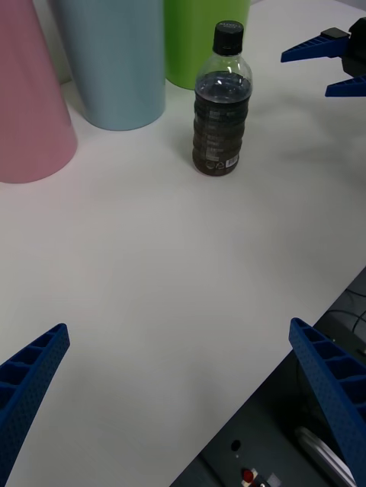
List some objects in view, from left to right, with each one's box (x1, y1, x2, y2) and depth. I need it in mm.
1. pink cylinder: [0, 0, 77, 183], 392 mm
2. light blue cylinder: [49, 0, 165, 130], 390 mm
3. green cylinder: [165, 0, 251, 89], 474 mm
4. dark plastic bottle: [193, 21, 252, 176], 334 mm

